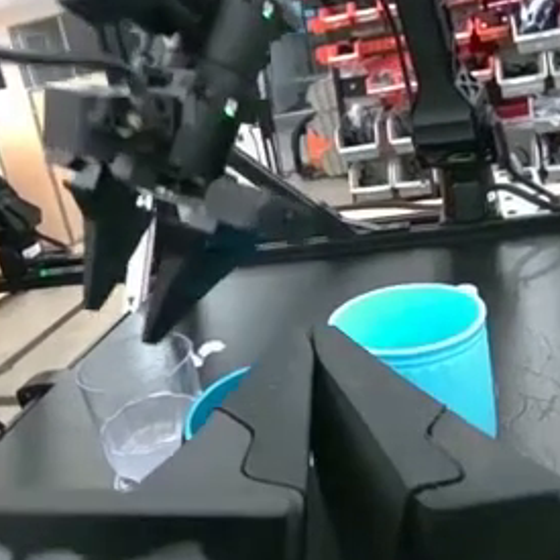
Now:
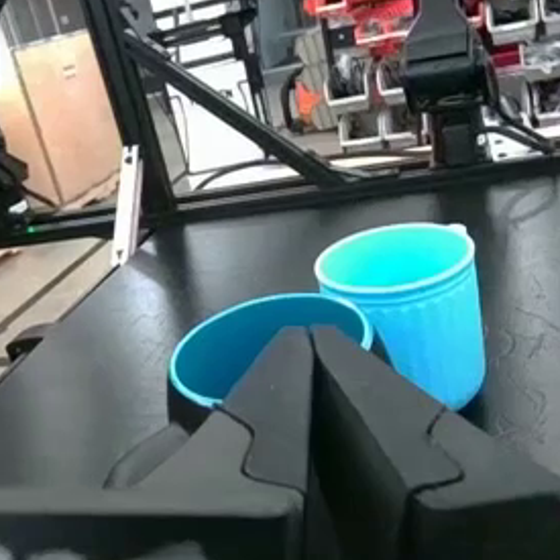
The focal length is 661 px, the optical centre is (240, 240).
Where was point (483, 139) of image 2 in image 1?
[493, 196]
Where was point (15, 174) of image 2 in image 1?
[27, 219]
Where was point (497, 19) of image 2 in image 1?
[507, 72]
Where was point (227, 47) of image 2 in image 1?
hidden
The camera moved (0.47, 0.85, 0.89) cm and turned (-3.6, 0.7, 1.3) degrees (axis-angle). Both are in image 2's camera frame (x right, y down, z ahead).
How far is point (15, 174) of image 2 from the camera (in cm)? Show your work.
Same point in image 1: (27, 219)
Lens distortion: small
With the camera's turn undone = (27, 219) rotated by (3.6, -0.7, -1.3) degrees = (16, 182)
Disparity in y = 182 - 174 = 8 px, too small to triangulate
Depth by eye ≈ 91.1 cm
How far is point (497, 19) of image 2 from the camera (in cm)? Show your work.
Same point in image 1: (507, 72)
Lens distortion: small
With the camera's turn undone = (507, 72) rotated by (3.6, -0.7, -1.3) degrees = (498, 22)
Disparity in y = 22 - 19 = 3 px, too small to triangulate
Depth by eye ≈ 221.2 cm
